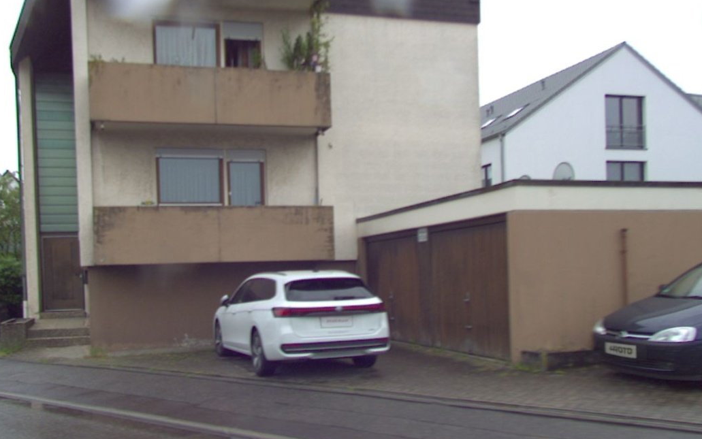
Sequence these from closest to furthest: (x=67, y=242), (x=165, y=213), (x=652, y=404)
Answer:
(x=652, y=404)
(x=165, y=213)
(x=67, y=242)

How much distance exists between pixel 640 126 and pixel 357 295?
1057 inches

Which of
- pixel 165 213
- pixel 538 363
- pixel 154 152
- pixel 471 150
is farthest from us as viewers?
pixel 471 150

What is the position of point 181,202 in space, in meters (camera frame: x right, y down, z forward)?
(-3.70, -0.37, 14.56)

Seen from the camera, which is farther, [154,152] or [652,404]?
[154,152]

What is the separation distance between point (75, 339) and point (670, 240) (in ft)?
37.4

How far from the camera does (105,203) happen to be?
13.4m

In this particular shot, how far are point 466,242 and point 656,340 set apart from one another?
3833 mm

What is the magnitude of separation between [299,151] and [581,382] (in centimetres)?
842

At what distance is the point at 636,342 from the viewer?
8.15 meters

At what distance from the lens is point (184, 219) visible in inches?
511

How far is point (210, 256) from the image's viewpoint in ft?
43.0

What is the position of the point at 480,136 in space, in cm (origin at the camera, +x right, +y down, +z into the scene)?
(298, -186, 1670)

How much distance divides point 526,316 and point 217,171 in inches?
308

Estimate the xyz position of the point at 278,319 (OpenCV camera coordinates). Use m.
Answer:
(-0.97, 1.28, 8.91)

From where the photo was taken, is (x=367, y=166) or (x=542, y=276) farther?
(x=367, y=166)

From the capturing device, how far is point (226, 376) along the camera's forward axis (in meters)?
9.68

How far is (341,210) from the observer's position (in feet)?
50.0

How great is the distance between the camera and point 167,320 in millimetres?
13719

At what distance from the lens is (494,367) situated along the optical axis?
9.83 metres

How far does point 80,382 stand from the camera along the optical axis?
400 inches

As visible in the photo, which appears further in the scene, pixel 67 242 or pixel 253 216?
pixel 67 242

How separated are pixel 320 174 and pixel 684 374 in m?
8.94
